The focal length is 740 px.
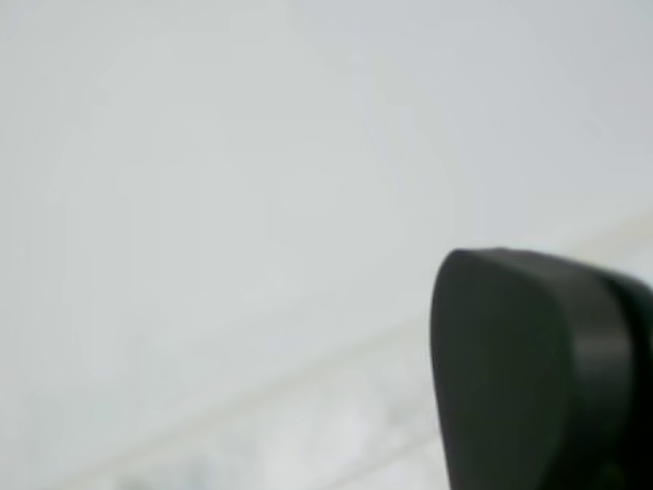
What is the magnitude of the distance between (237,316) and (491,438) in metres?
0.148

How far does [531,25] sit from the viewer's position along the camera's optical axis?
24.0cm

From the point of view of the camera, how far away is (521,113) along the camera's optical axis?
0.231 metres

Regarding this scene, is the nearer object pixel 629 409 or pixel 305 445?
pixel 629 409

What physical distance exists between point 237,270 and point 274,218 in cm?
2.0

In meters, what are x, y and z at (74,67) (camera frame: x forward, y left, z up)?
(0.264, 0.091, 0.064)

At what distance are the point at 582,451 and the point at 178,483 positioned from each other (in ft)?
0.482

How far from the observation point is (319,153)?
0.782 ft

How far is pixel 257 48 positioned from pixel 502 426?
0.196 m

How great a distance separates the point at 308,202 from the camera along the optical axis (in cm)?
23.3

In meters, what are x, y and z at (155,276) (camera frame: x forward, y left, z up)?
(0.232, 0.055, -0.010)

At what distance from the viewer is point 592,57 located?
0.766 ft

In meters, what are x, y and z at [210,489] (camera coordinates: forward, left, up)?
(0.194, 0.032, -0.067)

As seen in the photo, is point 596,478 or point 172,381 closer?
point 596,478

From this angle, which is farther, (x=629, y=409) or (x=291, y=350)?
(x=291, y=350)

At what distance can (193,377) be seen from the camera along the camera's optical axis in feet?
0.716

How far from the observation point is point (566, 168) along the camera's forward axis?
0.224m

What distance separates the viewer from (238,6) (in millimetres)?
260

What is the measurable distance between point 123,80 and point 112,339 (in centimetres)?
9.3

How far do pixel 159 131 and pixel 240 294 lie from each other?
2.58 inches

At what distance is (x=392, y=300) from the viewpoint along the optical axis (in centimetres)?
21.9
